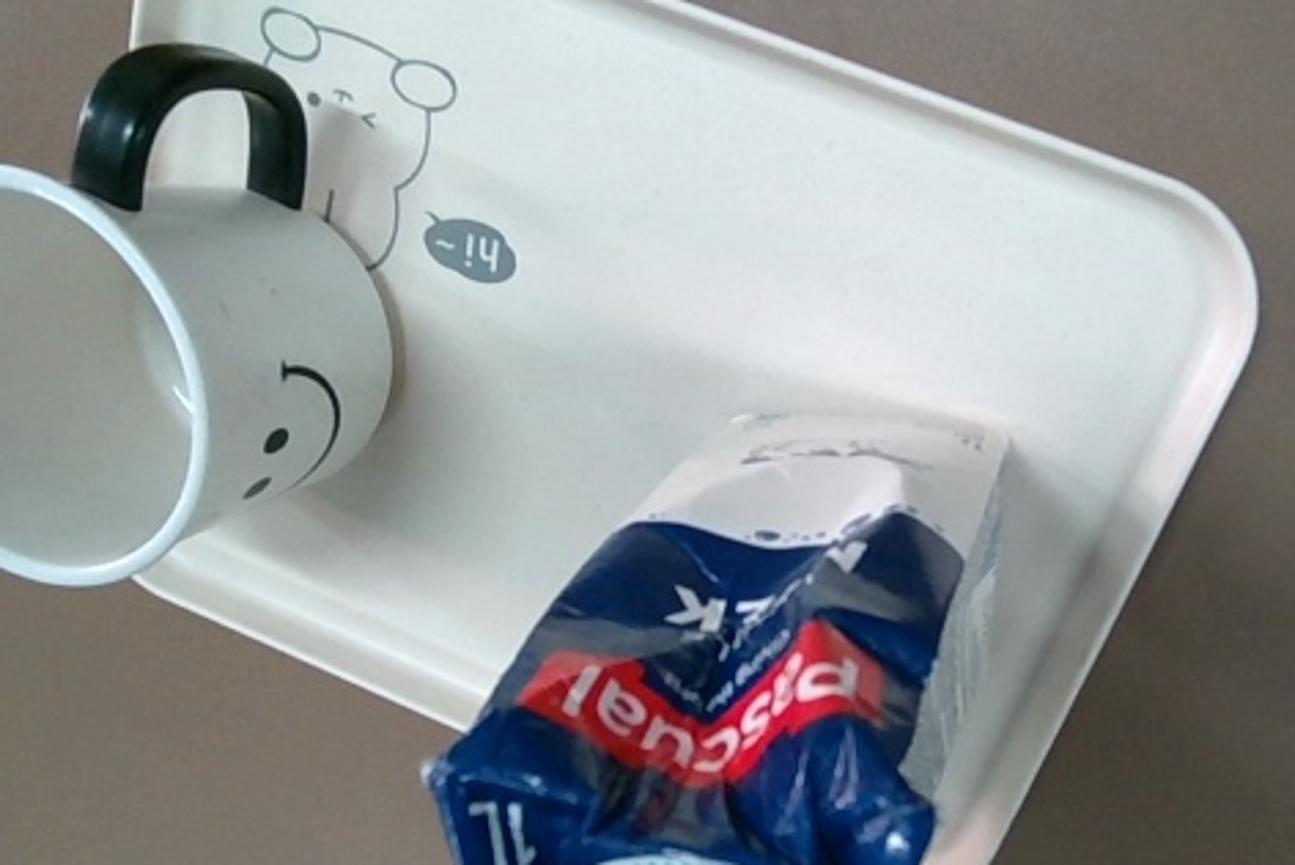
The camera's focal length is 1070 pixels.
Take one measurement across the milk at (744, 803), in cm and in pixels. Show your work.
Physical size ~ 5.5 cm
Endpoints: (435, 765), (934, 827)
Apparent size = sqrt((934 - 435)**2 + (827 - 765)**2) = 503 px
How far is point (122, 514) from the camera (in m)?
0.276
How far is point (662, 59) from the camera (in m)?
0.272
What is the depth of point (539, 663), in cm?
13.2
